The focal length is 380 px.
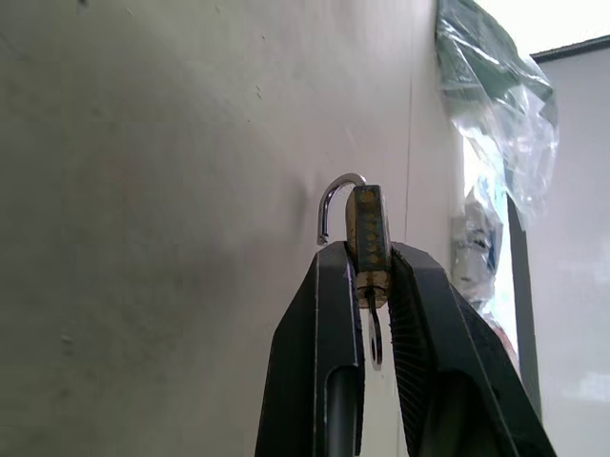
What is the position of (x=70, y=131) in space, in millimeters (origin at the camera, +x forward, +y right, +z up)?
(63, -39, 16)

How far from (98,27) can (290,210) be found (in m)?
0.075

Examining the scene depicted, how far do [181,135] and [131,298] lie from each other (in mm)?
38

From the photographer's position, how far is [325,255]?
0.089m

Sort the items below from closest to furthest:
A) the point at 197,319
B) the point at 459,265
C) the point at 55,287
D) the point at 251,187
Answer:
1. the point at 55,287
2. the point at 197,319
3. the point at 251,187
4. the point at 459,265

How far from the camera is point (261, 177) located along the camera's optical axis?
0.377ft

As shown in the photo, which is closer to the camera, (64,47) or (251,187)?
(64,47)

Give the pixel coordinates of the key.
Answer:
(373, 327)

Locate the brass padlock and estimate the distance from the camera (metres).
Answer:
(367,238), 0.092 metres

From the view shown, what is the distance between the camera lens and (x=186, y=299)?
84 millimetres

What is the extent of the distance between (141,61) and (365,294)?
0.237 ft

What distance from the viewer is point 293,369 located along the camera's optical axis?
60 mm

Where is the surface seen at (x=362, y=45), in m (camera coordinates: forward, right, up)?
(0.208, 0.035, 0.102)

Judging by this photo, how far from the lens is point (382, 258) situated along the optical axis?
8.8cm

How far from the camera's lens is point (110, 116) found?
70 mm

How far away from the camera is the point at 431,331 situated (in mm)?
62

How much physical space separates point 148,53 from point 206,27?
0.083 feet

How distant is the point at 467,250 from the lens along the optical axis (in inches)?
16.48

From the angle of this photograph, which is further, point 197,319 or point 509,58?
point 509,58
